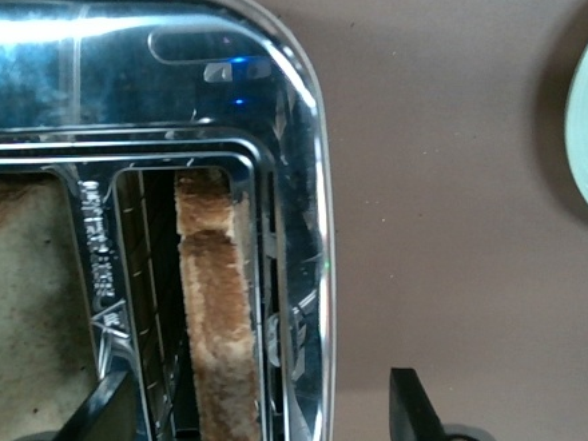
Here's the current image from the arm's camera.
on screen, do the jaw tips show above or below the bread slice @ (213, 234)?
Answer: below
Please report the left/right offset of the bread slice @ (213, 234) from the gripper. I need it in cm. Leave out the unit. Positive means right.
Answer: -1.6
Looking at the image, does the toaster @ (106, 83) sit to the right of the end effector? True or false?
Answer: false
